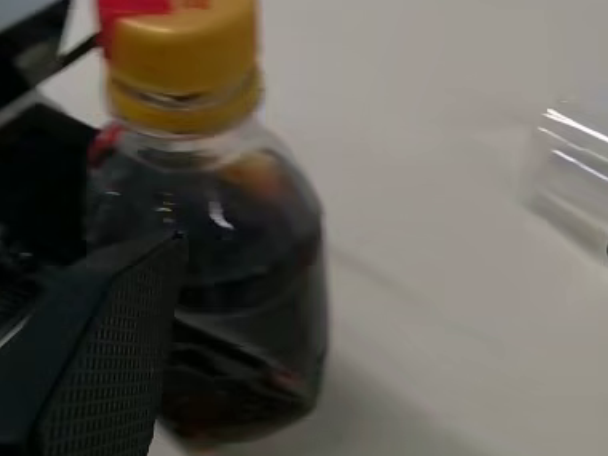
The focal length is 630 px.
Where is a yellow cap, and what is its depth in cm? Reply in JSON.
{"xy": [176, 16], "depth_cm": 11.9}
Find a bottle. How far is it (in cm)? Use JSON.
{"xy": [184, 160], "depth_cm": 13.7}
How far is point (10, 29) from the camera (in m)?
0.157
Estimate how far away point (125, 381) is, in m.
0.076
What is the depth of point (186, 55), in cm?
11.9
